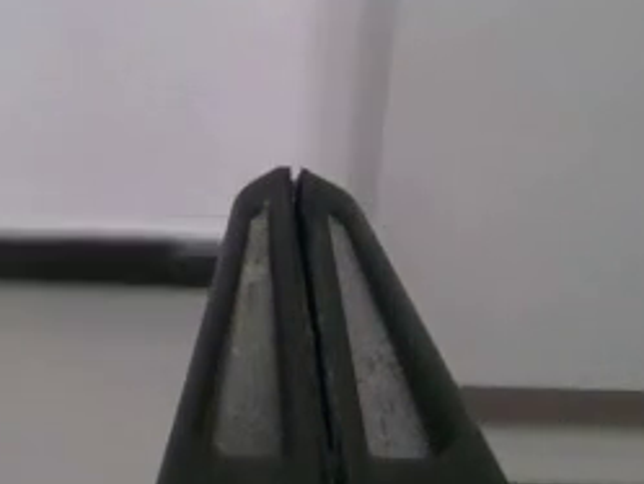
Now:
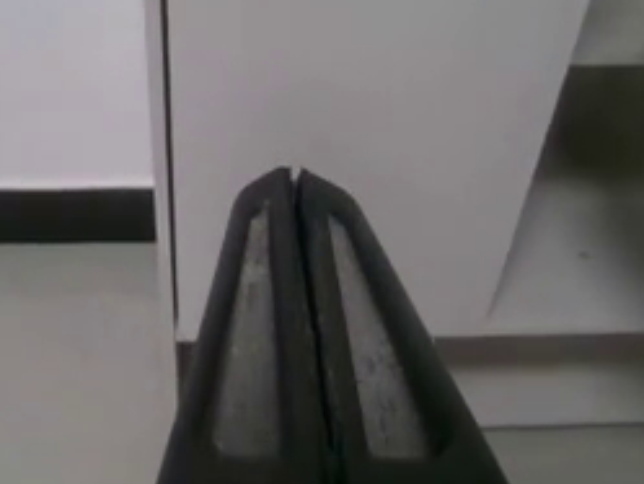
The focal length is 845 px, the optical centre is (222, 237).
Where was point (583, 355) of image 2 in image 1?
out of view
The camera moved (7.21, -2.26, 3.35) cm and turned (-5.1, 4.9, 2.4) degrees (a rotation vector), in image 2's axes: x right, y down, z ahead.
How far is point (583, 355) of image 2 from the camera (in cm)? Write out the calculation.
Same point in image 1: out of view, so can't triangulate
Depth ≈ 64.6 cm
